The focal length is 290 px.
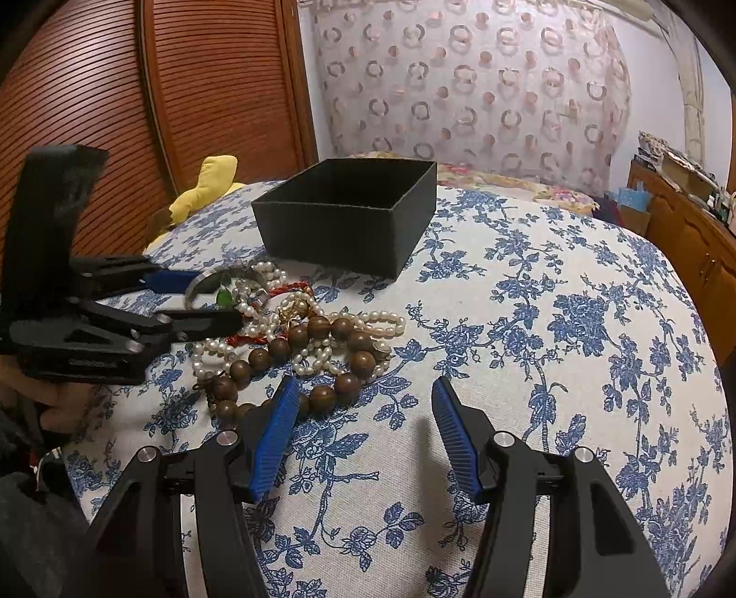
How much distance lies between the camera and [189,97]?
649mm

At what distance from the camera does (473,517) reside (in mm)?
88

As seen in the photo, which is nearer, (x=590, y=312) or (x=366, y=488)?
(x=366, y=488)

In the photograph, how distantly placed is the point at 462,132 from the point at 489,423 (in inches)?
83.81

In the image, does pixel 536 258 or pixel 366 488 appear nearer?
pixel 366 488

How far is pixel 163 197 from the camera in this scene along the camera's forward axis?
73.9 cm

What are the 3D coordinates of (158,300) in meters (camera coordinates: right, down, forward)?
(-0.208, -0.001, 0.229)

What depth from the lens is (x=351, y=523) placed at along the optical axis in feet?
0.304

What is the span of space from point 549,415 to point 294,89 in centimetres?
150.7

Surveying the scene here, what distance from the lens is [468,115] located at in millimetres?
1606

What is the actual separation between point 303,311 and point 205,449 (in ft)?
0.420

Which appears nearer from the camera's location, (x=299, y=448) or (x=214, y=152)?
(x=299, y=448)

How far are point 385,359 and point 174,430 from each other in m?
0.134

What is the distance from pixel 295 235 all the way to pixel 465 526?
22.2cm

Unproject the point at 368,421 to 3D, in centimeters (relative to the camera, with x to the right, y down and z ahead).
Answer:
(0.0, 5.9, 13.0)

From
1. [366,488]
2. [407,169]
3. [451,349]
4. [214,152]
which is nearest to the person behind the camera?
[366,488]

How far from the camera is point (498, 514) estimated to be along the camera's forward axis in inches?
1.82

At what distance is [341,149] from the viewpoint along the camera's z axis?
216.8 cm

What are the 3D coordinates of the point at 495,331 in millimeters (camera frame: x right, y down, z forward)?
(78, 20, 163)

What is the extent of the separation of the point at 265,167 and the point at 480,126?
1468 mm

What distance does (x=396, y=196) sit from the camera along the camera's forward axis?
0.942ft

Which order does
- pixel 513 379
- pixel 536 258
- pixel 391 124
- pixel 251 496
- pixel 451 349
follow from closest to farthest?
pixel 251 496, pixel 513 379, pixel 451 349, pixel 536 258, pixel 391 124

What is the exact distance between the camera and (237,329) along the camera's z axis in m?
0.152
